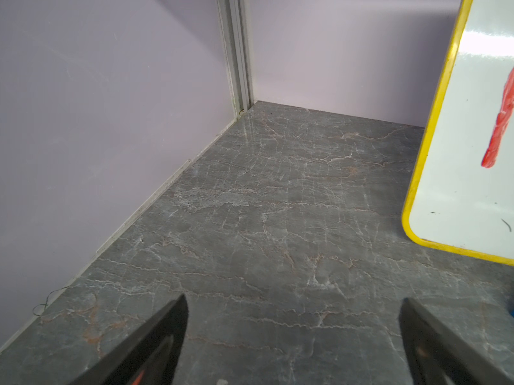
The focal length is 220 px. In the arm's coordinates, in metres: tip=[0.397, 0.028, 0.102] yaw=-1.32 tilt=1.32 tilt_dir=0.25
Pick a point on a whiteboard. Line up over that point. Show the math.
Whiteboard: pixel (499, 203)
Going straight down, the gripper lands at: (284, 365)
Error right in the image ≈ 0.175 m
Error up in the image ≈ 0.088 m
Image right, in the arm's axes = (cos(yaw), sin(yaw)) = (cos(-1.32), sin(-1.32)) = (0.248, -0.969)
Image up, in the arm's axes = (-sin(yaw), cos(yaw)) = (0.969, 0.248)
Move = error right × image right + error up × image up = 0.175 × (0.248, -0.969) + 0.088 × (0.969, 0.248) = (0.129, -0.148) m
Goal = tip + move = (0.397, 0.028) + (0.129, -0.148) = (0.526, -0.120) m
Length of the move = √(0.129² + (-0.148)²) = 0.196 m
Lined up before the move (within 0.02 m)? 0.196 ≥ 0.02, so no
